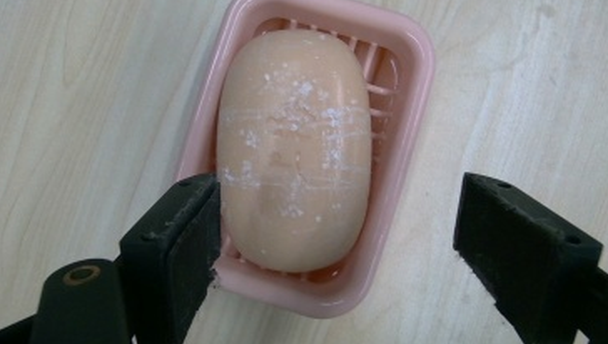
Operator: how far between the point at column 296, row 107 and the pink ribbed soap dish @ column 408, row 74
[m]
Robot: 0.048
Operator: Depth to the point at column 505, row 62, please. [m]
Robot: 0.169
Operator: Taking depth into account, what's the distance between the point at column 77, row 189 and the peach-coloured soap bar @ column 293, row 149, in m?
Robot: 0.116
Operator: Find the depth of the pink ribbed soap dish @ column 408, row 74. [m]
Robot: 0.140
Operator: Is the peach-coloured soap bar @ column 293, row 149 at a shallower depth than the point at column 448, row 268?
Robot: Yes
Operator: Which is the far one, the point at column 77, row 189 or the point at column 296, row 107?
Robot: point at column 77, row 189
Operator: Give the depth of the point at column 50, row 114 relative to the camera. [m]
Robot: 0.175
